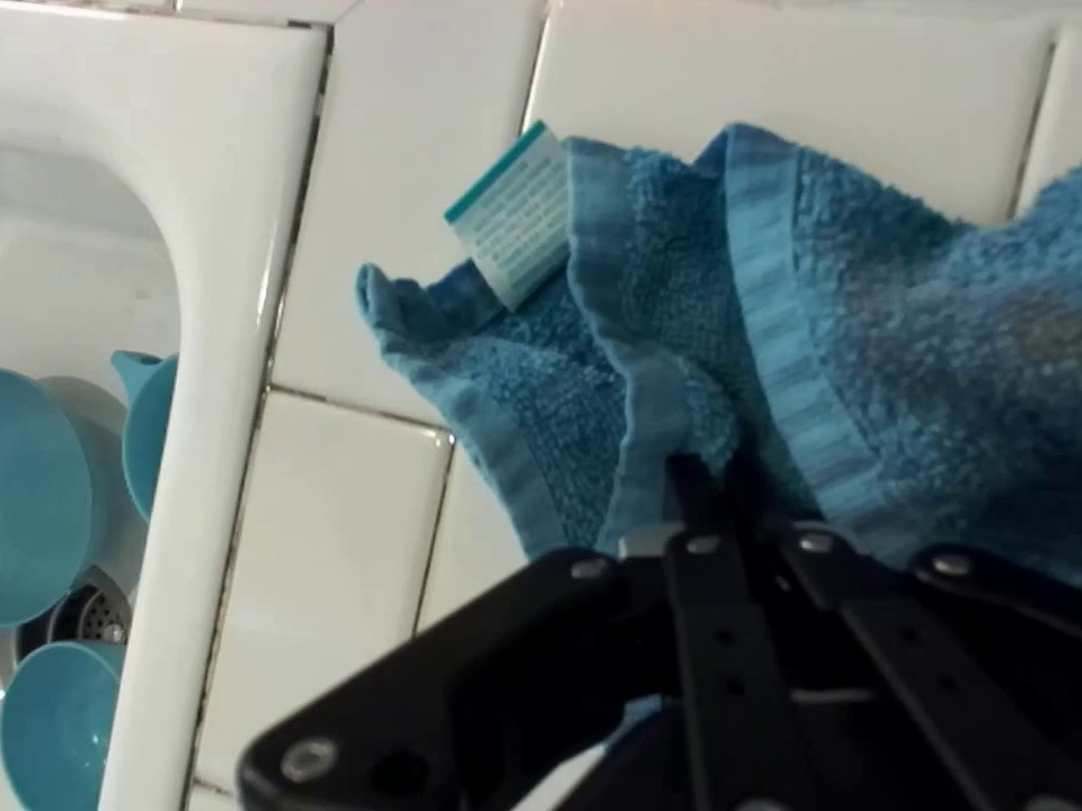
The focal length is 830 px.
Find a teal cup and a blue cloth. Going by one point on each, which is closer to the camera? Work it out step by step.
Teal cup: at (144, 370), depth ~ 40.4 cm
Blue cloth: at (996, 386), depth ~ 14.0 cm
Comparison: 14.0 < 40.4
Answer: blue cloth
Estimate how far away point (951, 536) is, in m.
0.142
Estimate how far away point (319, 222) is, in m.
0.218
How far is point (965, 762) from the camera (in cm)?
7.6
